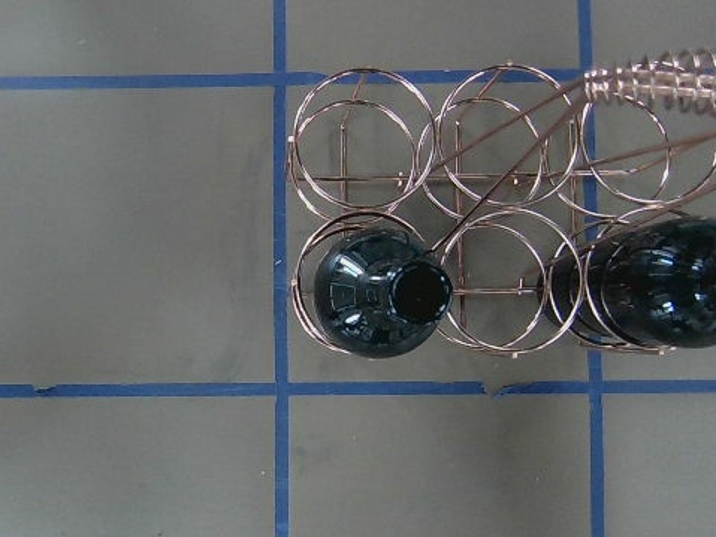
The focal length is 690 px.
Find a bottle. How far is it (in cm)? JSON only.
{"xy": [383, 290], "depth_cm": 28.4}
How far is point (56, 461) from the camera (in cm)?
53.0
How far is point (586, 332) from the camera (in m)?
0.478
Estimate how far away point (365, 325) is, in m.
0.351
